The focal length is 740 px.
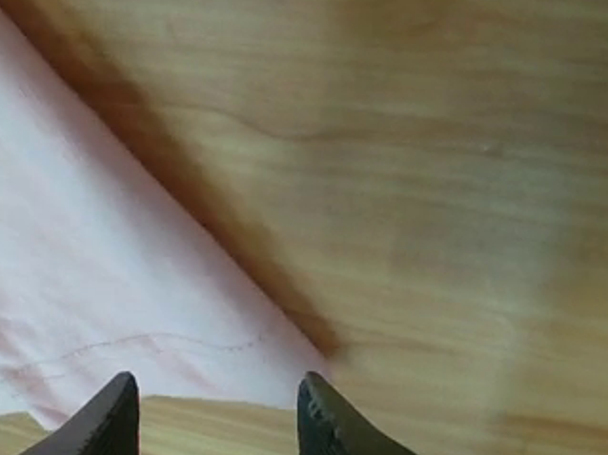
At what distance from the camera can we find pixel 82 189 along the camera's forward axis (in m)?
0.16

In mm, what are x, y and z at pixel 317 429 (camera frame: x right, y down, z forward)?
(2, 31, 114)

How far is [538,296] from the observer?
15.4 cm

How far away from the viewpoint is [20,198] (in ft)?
0.56

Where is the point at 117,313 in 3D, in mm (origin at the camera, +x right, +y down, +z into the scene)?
(-52, 24, 200)

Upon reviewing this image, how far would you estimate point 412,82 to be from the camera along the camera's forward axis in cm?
12.3

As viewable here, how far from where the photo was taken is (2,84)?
142mm

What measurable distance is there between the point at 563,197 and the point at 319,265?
54 millimetres

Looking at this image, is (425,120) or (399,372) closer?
(425,120)

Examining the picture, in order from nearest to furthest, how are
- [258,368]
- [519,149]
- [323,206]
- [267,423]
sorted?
[519,149]
[323,206]
[258,368]
[267,423]

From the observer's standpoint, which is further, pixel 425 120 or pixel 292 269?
pixel 292 269

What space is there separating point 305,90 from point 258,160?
0.02 metres

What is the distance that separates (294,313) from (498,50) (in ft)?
0.29

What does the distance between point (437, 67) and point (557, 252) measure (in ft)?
0.15

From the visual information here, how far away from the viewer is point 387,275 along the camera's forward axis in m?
0.16

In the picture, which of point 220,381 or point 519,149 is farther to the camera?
point 220,381

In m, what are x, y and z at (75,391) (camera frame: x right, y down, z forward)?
(-0.073, 0.052, 0.227)

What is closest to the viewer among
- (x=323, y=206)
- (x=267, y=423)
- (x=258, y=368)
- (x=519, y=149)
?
(x=519, y=149)

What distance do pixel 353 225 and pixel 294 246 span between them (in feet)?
0.05

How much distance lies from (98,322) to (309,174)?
94 millimetres

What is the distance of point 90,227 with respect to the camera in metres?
0.17

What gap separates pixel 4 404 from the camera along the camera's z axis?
0.27 m

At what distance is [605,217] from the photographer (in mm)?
134
